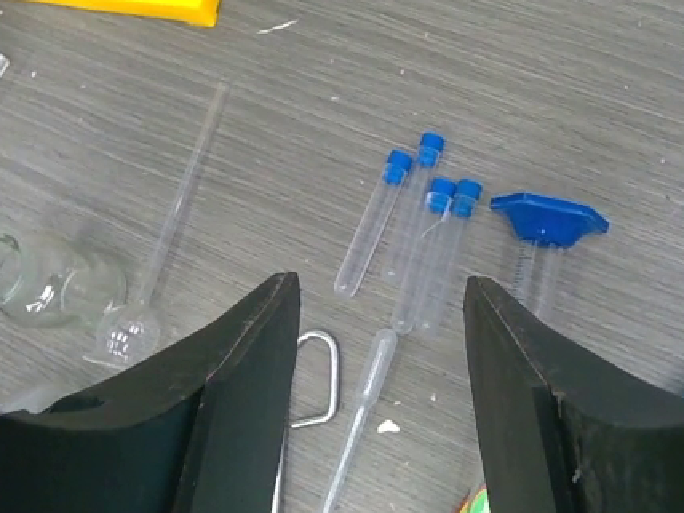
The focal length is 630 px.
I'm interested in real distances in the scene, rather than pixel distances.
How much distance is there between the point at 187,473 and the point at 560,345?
58mm

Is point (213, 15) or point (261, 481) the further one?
point (213, 15)

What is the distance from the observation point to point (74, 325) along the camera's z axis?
36.5 cm

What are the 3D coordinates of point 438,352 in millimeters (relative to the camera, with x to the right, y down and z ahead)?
(50, 49, 325)

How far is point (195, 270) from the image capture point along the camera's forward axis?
1.176ft

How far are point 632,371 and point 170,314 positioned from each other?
0.804ft

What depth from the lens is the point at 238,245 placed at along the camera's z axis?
1.170 feet

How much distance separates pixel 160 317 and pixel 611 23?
0.304m

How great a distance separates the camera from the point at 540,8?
35.1 cm

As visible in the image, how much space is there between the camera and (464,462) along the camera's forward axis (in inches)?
12.32

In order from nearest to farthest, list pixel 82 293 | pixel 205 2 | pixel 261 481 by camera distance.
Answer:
pixel 261 481 → pixel 82 293 → pixel 205 2

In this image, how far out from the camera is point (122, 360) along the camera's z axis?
13.54 inches

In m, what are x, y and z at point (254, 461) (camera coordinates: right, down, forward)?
(-0.014, 0.033, 0.104)

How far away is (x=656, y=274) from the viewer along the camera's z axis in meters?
0.312

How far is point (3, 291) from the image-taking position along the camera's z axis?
0.290 m

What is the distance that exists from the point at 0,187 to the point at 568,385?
1.295 ft

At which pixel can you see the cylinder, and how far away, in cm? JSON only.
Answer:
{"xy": [545, 222], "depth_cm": 28.6}

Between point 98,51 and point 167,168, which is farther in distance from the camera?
point 98,51
